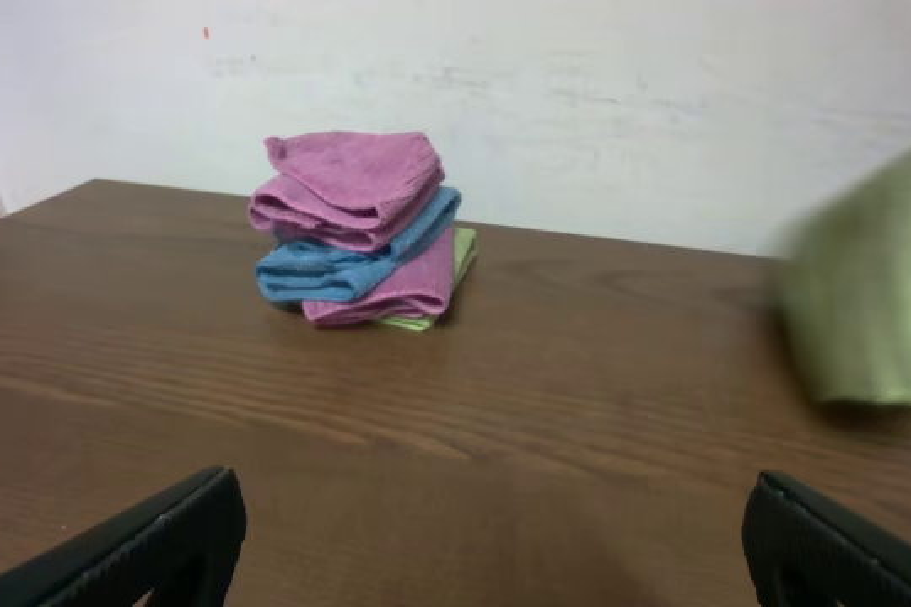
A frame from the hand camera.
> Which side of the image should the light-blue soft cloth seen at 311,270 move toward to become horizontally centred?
Right.
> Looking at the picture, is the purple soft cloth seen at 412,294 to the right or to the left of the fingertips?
Left.
